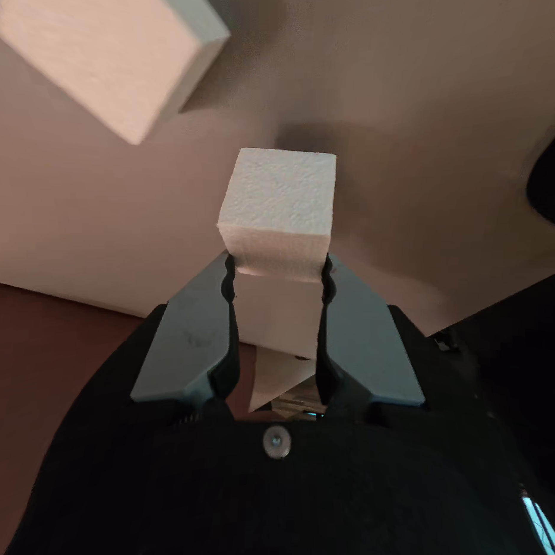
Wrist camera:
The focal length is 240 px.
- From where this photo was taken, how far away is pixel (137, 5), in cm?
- roughly 7.3 centimetres
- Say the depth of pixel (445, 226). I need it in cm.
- roughly 18.2 centimetres
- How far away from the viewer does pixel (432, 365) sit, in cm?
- roughly 7.0 centimetres
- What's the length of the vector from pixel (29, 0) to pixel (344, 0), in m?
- roughly 0.114 metres
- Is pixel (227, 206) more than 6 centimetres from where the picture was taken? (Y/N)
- Y
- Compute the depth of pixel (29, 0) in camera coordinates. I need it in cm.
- roughly 7.4 centimetres
